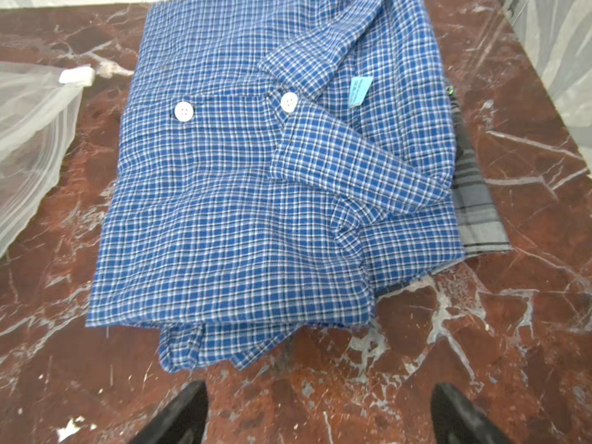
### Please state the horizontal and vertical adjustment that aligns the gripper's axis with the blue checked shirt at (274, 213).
Left: 3.0 centimetres / up: 2.6 centimetres

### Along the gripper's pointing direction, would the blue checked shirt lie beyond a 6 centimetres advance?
Yes

